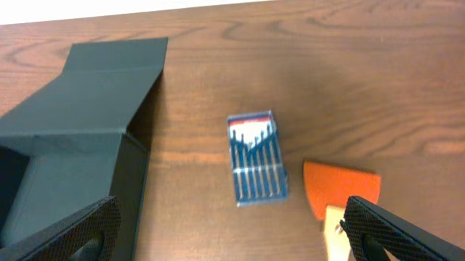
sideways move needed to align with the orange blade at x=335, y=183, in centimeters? With respect to the gripper tips, the lateral displacement of the orange blade at x=335, y=183 is 13.6 centimeters to the right.
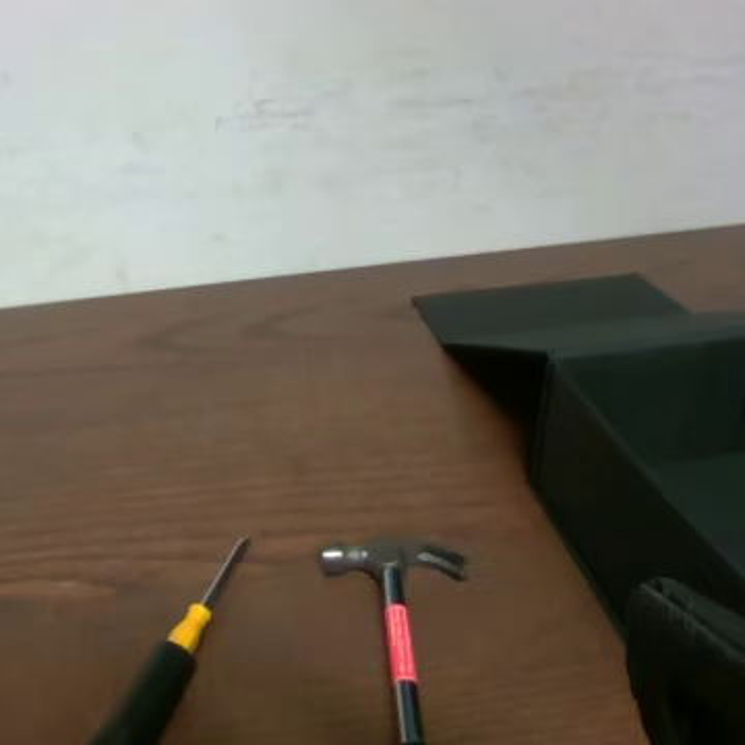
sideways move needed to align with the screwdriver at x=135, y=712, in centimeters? With respect to the gripper tips, the lateral displacement of the screwdriver at x=135, y=712 is 6.3 centimeters to the left.
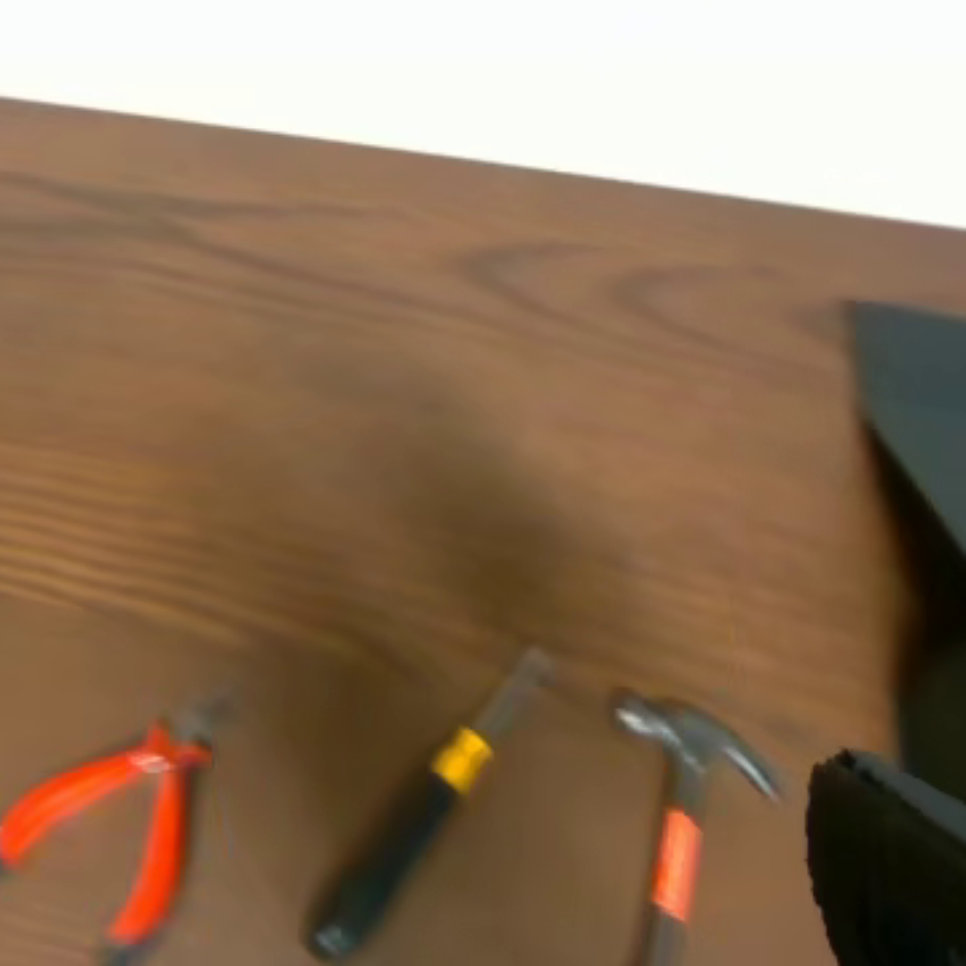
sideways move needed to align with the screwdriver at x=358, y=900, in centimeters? With respect to the gripper tips, the lateral displacement of the screwdriver at x=358, y=900 is 1.1 centimeters to the left.
